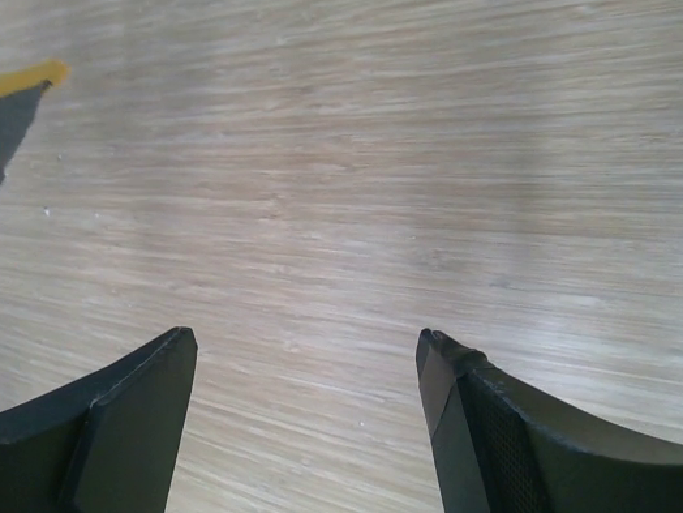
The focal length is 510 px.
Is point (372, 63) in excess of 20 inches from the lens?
Nope.
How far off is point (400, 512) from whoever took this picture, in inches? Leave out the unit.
12.2
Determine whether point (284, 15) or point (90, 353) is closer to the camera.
point (284, 15)
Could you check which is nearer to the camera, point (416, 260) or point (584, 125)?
point (584, 125)
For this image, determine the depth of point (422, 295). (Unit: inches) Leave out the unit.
11.1
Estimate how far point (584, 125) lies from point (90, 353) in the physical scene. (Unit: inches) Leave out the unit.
16.0
